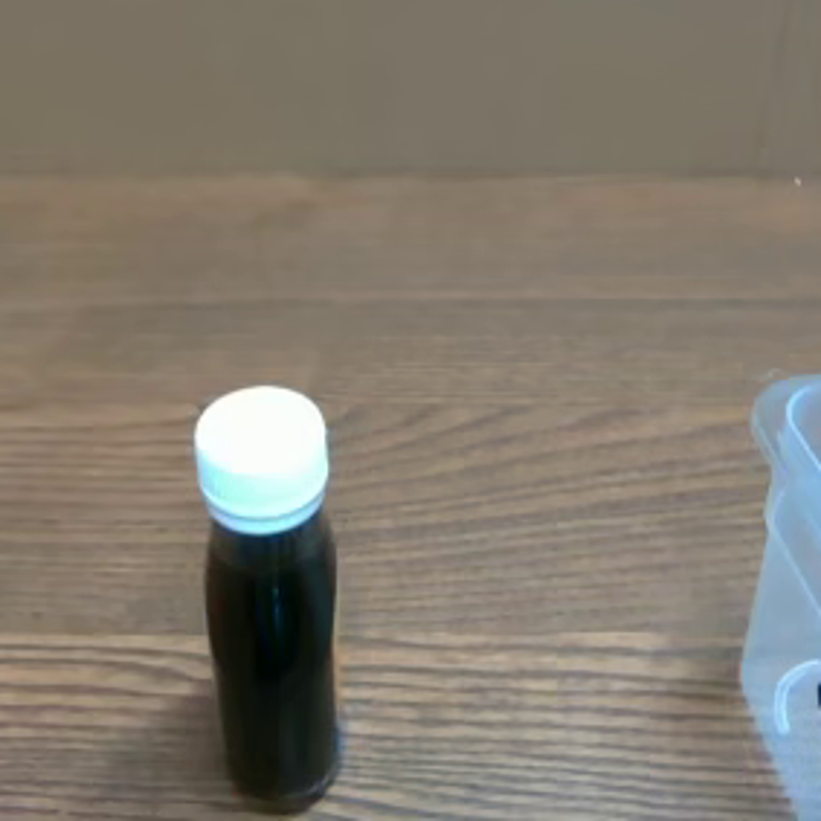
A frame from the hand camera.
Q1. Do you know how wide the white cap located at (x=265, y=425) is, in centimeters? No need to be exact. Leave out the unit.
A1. 3

